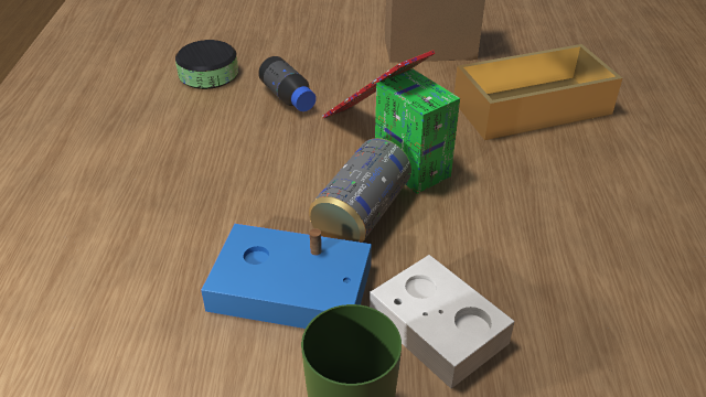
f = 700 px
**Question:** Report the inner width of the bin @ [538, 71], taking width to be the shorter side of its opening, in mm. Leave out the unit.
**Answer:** 83

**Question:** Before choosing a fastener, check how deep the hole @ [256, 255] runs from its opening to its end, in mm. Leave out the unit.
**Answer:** 7

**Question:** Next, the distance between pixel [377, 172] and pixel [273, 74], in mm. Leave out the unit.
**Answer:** 277

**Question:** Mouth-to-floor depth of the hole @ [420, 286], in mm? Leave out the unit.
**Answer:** 5

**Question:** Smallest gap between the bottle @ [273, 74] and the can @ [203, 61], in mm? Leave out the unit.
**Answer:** 42

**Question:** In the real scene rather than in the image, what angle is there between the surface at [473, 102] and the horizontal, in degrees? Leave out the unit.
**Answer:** 90

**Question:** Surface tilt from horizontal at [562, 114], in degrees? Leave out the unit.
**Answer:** 90

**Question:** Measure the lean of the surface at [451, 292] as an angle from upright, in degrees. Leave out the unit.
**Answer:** 90

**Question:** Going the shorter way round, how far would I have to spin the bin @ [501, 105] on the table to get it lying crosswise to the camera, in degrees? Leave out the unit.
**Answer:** 19

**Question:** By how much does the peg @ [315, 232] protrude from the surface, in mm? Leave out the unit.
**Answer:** 25

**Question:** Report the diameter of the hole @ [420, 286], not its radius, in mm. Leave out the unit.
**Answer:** 30

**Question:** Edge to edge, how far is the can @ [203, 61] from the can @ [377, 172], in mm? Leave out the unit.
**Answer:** 273

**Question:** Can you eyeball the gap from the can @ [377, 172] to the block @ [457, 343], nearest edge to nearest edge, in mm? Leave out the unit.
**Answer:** 61

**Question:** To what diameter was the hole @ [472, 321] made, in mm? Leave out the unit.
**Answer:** 33

